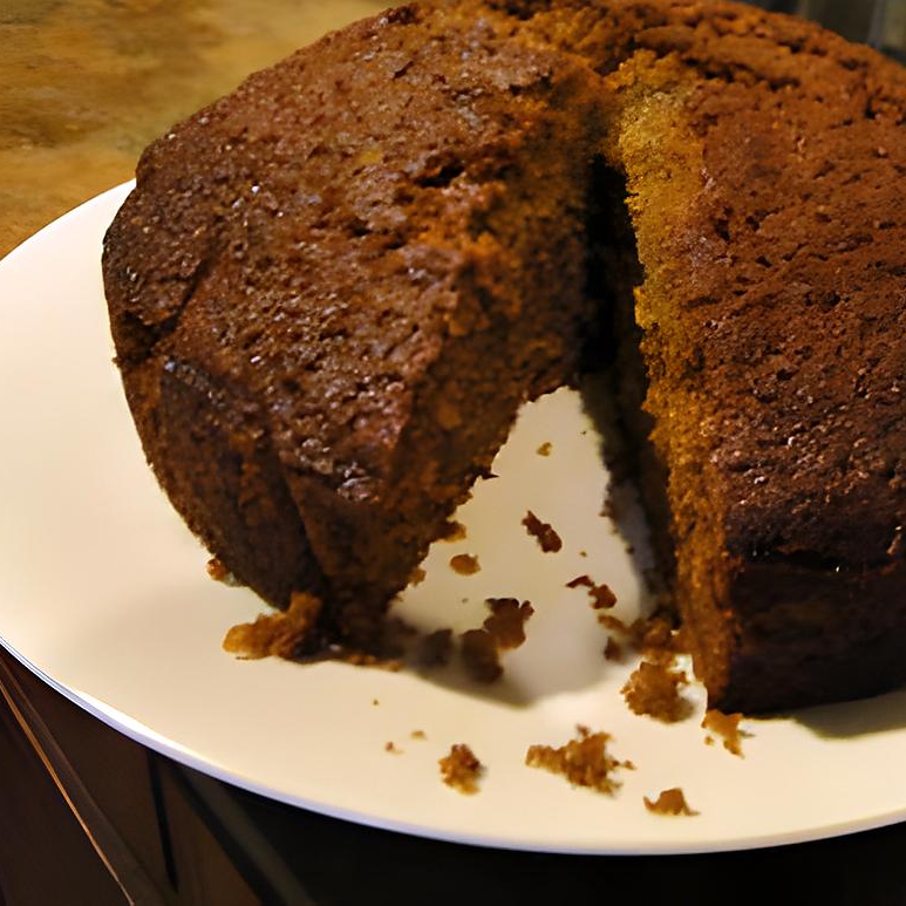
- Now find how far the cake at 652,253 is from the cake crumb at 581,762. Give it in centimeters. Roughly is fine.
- Around 11 centimeters.
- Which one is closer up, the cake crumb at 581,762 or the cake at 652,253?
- That's the cake crumb.
